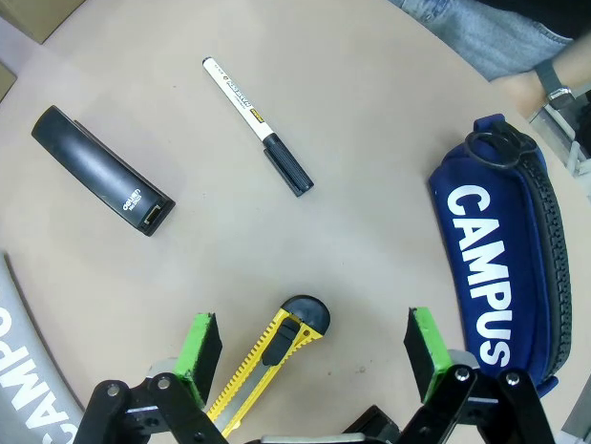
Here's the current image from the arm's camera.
The marker at (255, 122) is how far from the camera? Roughly is fine.
26 centimeters from the camera.

Depth estimate for the point at (213, 95), please. Roughly is fine.
About 26 centimeters from the camera.

What's the depth to the yellow knife at (261, 366)? Roughly is fine.
Approximately 23 centimeters.

Distance of the black stapler at (102, 170) from the lens? Roughly is fine.
Roughly 20 centimeters from the viewpoint.

